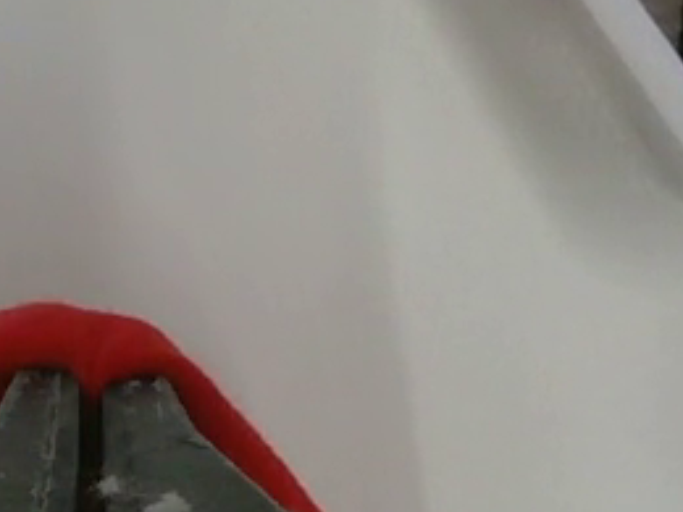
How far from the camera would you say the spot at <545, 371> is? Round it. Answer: 43 centimetres
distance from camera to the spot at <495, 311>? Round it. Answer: 43 centimetres
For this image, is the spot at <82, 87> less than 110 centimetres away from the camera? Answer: yes
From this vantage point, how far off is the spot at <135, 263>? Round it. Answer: 44 centimetres
